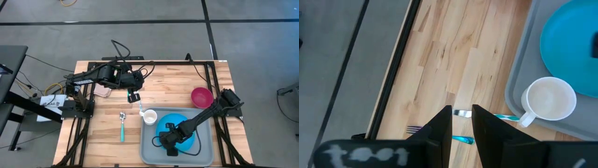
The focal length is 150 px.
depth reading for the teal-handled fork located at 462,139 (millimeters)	416
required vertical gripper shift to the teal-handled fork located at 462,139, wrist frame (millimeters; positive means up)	-226
